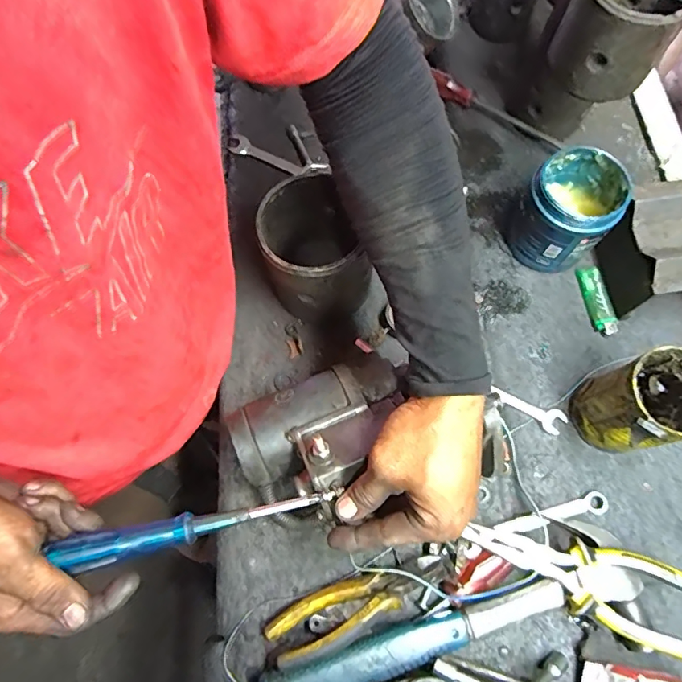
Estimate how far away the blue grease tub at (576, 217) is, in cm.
51.0
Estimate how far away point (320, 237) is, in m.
0.447
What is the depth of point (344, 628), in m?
0.393
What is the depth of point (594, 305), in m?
0.519
